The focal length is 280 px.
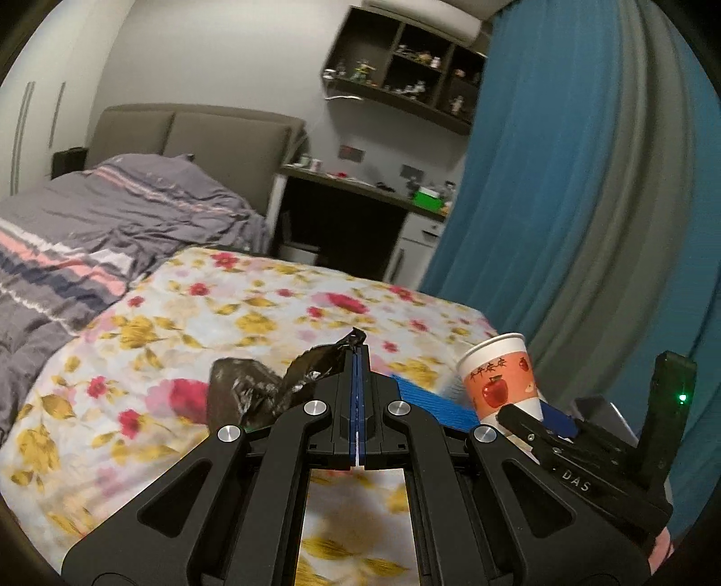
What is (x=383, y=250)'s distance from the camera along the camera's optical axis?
1590mm

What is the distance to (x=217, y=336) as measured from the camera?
35.0 centimetres

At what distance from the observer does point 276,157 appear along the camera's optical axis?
58.57 inches

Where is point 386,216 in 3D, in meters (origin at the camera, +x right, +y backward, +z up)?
(0.160, -1.508, 0.400)

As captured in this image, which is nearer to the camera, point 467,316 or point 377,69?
point 467,316

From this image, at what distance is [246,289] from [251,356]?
7.08 inches

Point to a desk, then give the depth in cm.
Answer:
(360, 189), 136.3 cm

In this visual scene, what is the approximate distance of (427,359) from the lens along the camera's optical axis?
46.7cm

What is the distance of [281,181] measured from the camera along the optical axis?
129.0 cm

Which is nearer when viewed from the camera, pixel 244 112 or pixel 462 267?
pixel 462 267

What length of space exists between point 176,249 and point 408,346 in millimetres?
799

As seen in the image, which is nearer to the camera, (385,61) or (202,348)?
(202,348)

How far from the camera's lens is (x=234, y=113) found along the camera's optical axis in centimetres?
144.7

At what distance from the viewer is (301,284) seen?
571 mm

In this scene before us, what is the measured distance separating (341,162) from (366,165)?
18.1cm

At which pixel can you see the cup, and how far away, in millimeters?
[502, 378], 183 millimeters

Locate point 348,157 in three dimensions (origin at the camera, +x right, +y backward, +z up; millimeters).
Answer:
(-66, -1781, 914)

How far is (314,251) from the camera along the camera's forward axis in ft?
5.479

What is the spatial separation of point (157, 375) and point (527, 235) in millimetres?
1020

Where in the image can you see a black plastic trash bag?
(252, 389)
